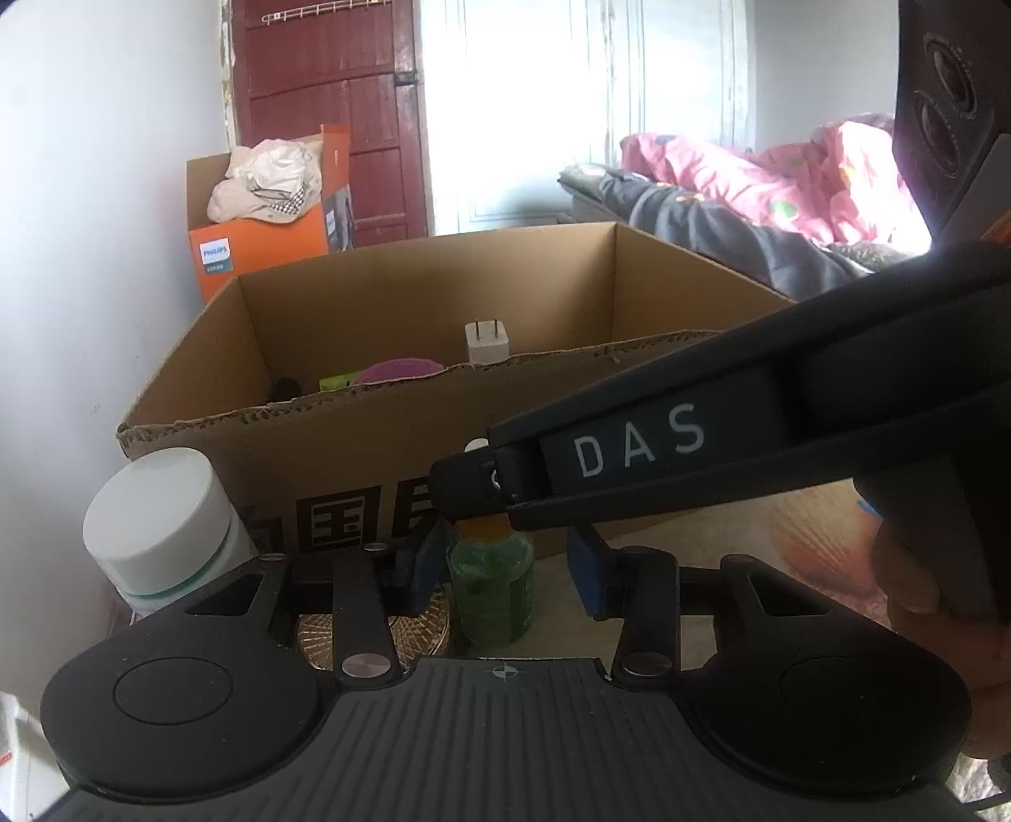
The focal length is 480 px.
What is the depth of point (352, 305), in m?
0.325
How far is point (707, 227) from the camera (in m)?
0.666
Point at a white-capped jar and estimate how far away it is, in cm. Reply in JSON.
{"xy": [163, 529], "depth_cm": 9.9}
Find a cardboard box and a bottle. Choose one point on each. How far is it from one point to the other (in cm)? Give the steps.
Cardboard box: at (328, 469), depth ≈ 15.4 cm
Bottle: at (490, 558), depth ≈ 14.7 cm
Gap across the image ≈ 6.2 cm
Depth gap = 15.4 - 14.7 = 0.7 cm
Total distance = √(gap across the image² + depth gap²) = √(6.2² + 0.7²) = 6.2 cm
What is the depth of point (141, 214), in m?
0.867
